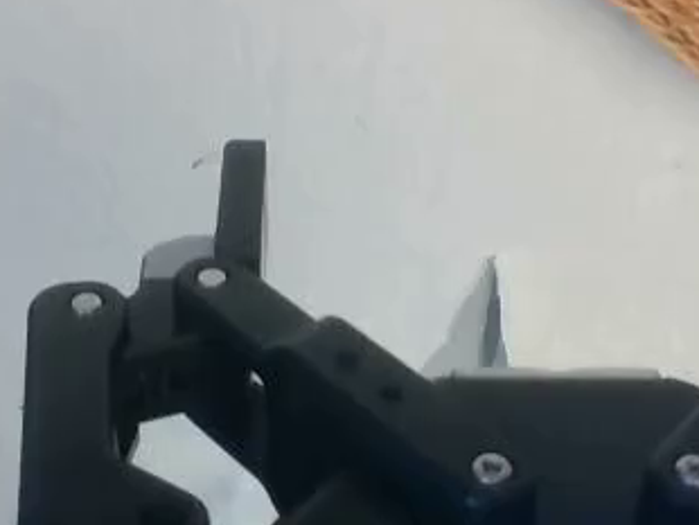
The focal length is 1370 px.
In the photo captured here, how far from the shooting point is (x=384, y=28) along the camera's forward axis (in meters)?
0.613

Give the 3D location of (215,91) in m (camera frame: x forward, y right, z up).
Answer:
(0.638, -0.062, 0.079)

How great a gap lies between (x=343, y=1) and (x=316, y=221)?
126 millimetres

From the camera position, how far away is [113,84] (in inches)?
25.09

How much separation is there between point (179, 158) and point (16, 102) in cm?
7.9

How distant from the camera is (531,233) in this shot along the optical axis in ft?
2.264

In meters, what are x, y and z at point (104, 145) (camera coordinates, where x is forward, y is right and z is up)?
(0.661, -0.117, 0.056)

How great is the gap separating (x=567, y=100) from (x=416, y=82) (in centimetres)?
7.0

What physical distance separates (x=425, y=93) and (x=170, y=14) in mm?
120

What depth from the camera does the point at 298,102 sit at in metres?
0.641

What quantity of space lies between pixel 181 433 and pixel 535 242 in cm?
24.7

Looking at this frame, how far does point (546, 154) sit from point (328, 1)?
131 millimetres

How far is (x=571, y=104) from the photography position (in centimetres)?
63.7

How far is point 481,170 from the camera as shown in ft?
2.179

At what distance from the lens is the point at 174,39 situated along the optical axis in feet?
2.033

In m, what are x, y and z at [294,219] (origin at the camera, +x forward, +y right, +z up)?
(0.688, -0.028, 0.021)

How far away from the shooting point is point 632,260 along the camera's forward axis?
69.9 cm

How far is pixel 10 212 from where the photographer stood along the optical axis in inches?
27.21
